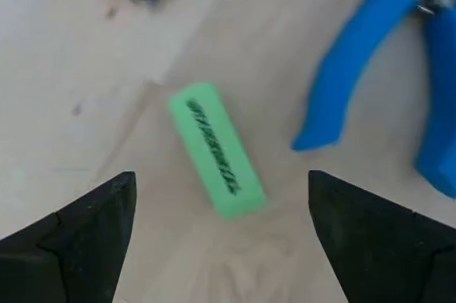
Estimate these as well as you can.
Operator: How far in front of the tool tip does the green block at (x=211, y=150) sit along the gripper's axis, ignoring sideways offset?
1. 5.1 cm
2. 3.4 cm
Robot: 2. 3.4 cm
